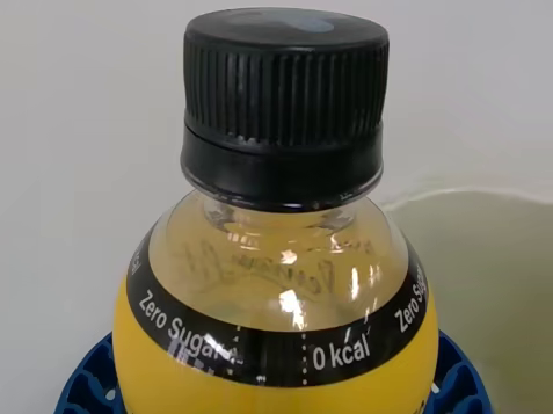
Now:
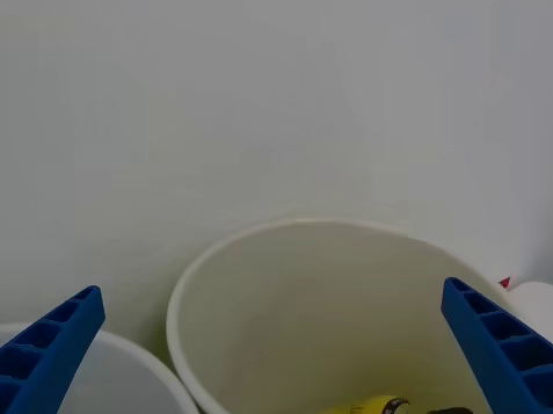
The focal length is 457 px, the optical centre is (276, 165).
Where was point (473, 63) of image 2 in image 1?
out of view
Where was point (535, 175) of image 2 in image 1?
out of view
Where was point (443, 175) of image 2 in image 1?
out of view
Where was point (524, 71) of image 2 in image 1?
out of view
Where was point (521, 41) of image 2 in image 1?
out of view
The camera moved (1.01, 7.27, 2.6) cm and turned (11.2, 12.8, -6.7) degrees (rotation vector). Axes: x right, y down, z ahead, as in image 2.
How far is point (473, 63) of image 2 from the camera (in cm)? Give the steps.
In image 1: out of view, so can't triangulate
Depth by eye ≈ 44.1 cm
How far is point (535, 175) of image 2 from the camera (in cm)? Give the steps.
In image 1: out of view, so can't triangulate
Depth by eye ≈ 56.6 cm
